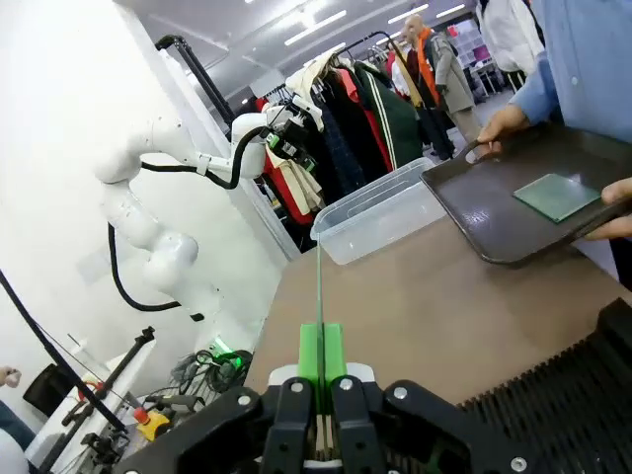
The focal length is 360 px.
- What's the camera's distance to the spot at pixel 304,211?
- 2187 mm.
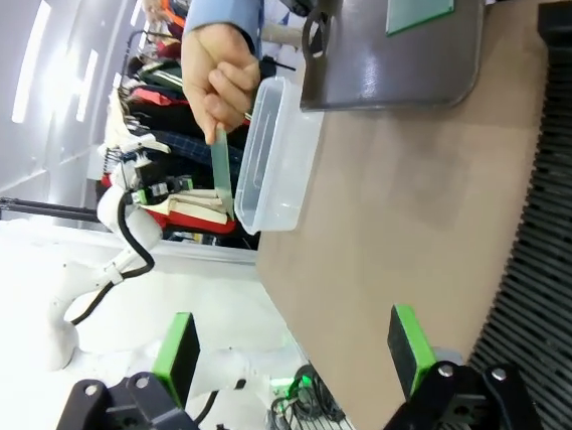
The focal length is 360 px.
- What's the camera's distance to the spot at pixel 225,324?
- 2038 mm.
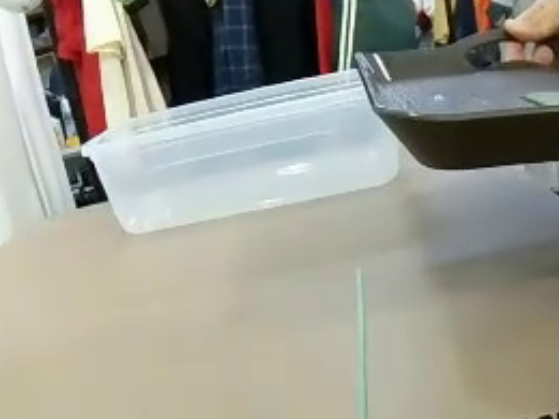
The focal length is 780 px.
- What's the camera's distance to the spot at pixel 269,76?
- 1963 mm.
